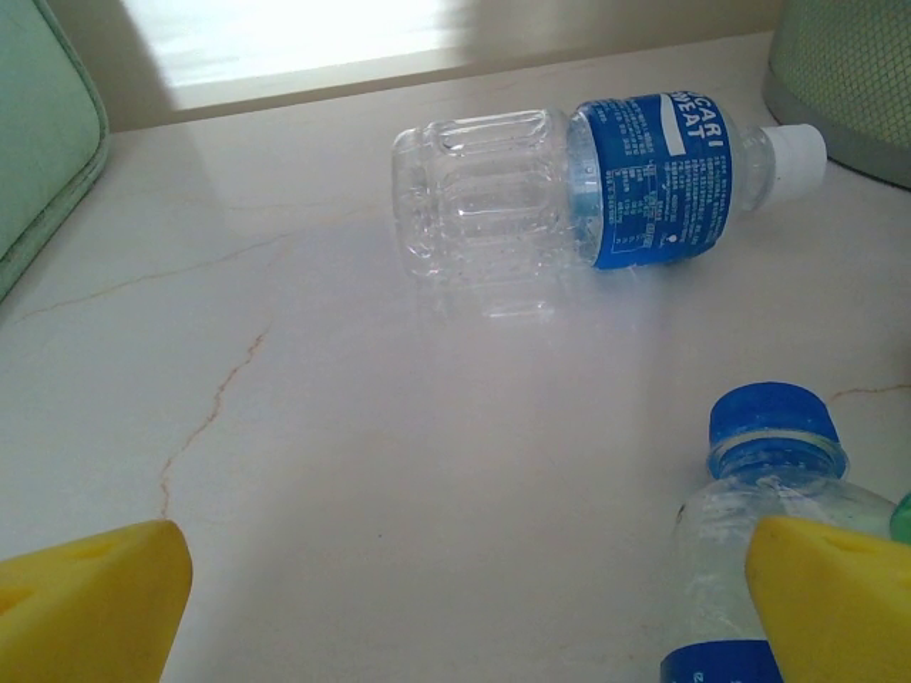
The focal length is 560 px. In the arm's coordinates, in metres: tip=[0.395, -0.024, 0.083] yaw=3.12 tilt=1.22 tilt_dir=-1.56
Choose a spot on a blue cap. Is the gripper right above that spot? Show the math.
Blue cap: pixel (779, 406)
Where the gripper would land: (490, 663)
Gap right in the image ~ 0.078 m
Gap up in the image ~ 0.047 m
Image right, in the arm's axes = (cos(yaw), sin(yaw)) = (cos(3.12), sin(3.12)) = (-1.000, 0.022)
Image up, in the arm's axes = (-sin(yaw), cos(yaw)) = (-0.022, -1.000)
Move = gap right * image right + gap up * image up = 0.078 * (-1.000, 0.022) + 0.047 * (-0.022, -1.000) = (-0.079, -0.045) m
New position = tip + move = (0.395, -0.024) + (-0.079, -0.045) = (0.316, -0.069) m
Length of the move = sqrt((-0.079)**2 + (-0.045)**2) = 0.091 m
Lined up (within 0.02 m)? 0.091 >= 0.02, so no
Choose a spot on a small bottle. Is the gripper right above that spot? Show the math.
Small bottle: pixel (621, 184)
Where the gripper would land: (490, 663)
Gap right in the image ~ 0.053 m
Gap up in the image ~ 0.132 m
Image right, in the arm's axes = (cos(yaw), sin(yaw)) = (cos(3.12), sin(3.12)) = (-1.000, 0.022)
Image up, in the arm's axes = (-sin(yaw), cos(yaw)) = (-0.022, -1.000)
Move = gap right * image right + gap up * image up = 0.053 * (-1.000, 0.022) + 0.132 * (-0.022, -1.000) = (-0.056, -0.131) m
New position = tip + move = (0.395, -0.024) + (-0.056, -0.131) = (0.339, -0.155) m
Length of the move = sqrt((-0.056)**2 + (-0.131)**2) = 0.142 m
Lined up (within 0.02 m)? 0.142 >= 0.02, so no
